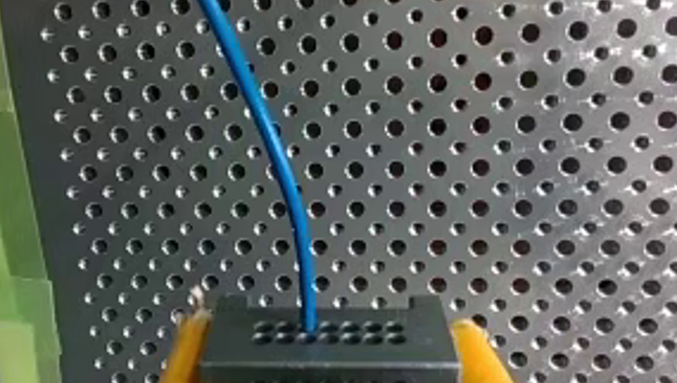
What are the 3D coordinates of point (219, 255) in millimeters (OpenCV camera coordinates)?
(-63, 34, 374)

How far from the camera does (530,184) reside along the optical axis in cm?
34.3

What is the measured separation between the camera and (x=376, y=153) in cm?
35.2

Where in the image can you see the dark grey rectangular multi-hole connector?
[328,355]

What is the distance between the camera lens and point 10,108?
1.211 ft

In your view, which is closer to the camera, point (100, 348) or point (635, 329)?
point (635, 329)

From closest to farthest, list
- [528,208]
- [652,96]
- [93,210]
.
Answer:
1. [652,96]
2. [528,208]
3. [93,210]

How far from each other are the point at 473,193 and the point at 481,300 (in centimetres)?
5.6

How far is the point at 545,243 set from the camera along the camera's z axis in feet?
1.144

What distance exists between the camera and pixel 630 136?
331 mm

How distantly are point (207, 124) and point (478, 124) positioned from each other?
132mm

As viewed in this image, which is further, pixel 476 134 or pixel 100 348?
pixel 100 348

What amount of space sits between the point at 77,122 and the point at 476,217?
8.15 inches

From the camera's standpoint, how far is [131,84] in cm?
35.7

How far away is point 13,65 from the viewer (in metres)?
0.363

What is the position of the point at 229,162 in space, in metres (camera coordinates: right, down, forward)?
(-0.055, -0.014, 0.360)

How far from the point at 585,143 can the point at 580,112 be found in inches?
0.57

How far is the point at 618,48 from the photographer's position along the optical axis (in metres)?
0.323
